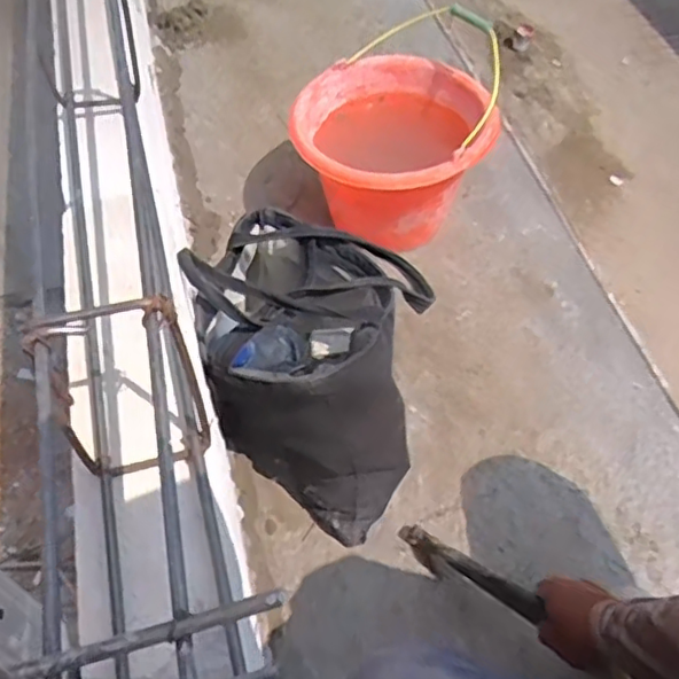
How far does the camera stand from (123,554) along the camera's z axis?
37.4 centimetres

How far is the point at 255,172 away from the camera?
3.783 feet

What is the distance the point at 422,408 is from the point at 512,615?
0.919ft

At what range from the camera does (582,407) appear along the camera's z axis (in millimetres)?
941

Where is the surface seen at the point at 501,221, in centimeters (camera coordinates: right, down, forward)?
(25.7, -18.6, 112.1)

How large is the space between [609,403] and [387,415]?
0.397 metres

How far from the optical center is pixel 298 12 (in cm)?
144.9

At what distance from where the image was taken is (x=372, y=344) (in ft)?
2.051

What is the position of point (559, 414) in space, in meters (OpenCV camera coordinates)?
(0.290, 0.099, 0.934)

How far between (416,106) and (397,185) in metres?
0.228

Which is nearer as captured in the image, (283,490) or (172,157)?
(283,490)

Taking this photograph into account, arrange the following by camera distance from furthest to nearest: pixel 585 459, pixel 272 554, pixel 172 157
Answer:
pixel 172 157 > pixel 585 459 > pixel 272 554

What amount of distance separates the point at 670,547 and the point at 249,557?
49.1 cm

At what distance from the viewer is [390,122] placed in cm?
108.1

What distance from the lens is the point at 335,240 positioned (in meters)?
0.694

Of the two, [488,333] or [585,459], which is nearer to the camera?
[585,459]

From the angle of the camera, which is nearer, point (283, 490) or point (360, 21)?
point (283, 490)

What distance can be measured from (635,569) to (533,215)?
1.853 ft

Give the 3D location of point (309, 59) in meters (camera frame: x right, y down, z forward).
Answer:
(-0.059, -0.542, 1.365)

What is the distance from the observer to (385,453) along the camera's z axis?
74.7 centimetres

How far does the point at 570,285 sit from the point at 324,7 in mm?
807

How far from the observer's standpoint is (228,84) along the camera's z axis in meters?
1.323

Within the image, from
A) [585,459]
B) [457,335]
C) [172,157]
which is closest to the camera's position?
[585,459]
